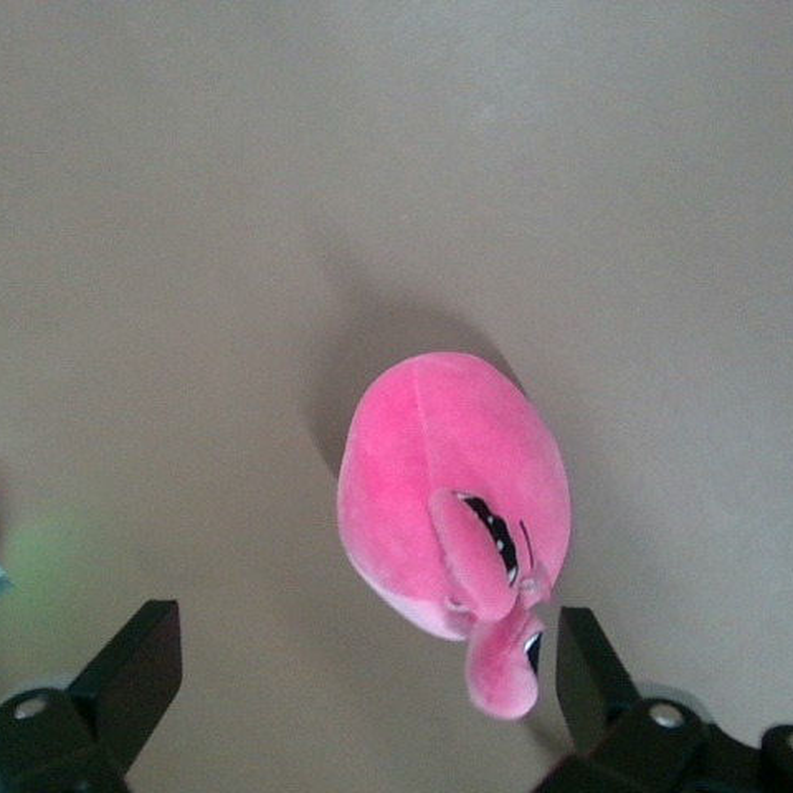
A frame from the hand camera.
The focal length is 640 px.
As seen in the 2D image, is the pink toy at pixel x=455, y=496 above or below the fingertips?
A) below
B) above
B
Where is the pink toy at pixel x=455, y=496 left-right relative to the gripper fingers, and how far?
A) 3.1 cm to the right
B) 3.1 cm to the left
A
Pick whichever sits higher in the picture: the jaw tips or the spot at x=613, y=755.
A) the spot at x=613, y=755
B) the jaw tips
B
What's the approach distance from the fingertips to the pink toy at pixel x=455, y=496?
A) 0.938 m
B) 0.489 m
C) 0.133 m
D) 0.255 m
C
